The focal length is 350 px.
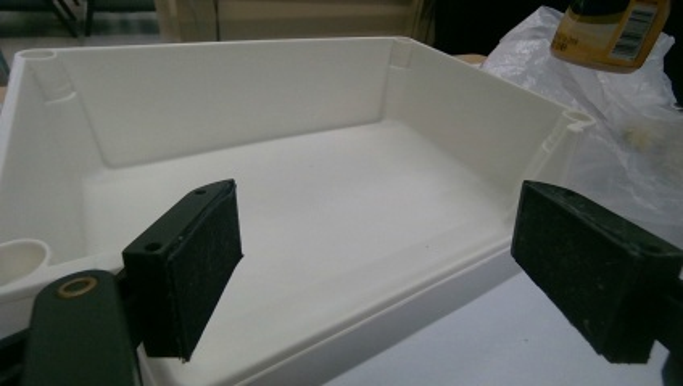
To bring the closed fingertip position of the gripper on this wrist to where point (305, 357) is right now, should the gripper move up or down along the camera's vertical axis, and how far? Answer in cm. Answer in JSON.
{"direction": "down", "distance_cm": 6.2}

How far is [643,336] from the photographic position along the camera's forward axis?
2.73 inches

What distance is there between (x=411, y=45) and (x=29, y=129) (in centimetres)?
28.8

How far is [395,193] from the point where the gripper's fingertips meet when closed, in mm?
158

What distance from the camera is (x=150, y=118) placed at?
255 mm

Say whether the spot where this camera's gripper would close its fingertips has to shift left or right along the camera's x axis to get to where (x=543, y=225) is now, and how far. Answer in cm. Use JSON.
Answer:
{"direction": "right", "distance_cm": 4.2}

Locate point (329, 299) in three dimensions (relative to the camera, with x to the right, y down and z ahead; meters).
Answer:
(-0.006, 0.058, 0.188)

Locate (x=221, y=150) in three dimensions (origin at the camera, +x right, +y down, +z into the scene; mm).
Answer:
(-100, -35, 294)

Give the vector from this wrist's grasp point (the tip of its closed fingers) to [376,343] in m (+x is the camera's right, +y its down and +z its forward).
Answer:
(0.007, 0.065, 0.053)

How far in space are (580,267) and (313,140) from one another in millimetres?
262

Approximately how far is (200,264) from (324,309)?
115mm

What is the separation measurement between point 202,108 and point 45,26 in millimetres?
3421

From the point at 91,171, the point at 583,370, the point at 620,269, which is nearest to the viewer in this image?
the point at 620,269

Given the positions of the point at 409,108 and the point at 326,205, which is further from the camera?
the point at 409,108

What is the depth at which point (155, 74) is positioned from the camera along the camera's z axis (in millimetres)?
244

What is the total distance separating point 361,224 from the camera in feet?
0.777

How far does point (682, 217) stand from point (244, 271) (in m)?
0.275

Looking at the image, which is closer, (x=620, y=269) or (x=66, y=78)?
(x=620, y=269)

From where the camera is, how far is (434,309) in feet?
0.588

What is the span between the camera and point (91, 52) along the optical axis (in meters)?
0.217

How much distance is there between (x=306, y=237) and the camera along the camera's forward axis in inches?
8.80

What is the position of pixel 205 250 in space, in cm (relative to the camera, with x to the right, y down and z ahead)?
(-3.2, 1.4, 8.2)

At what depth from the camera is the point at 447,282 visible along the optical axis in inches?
7.00

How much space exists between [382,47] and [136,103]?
0.214 metres

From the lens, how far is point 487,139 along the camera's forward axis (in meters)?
0.276

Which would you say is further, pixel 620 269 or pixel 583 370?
pixel 583 370

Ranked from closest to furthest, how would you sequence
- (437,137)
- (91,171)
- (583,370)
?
(583,370) < (91,171) < (437,137)
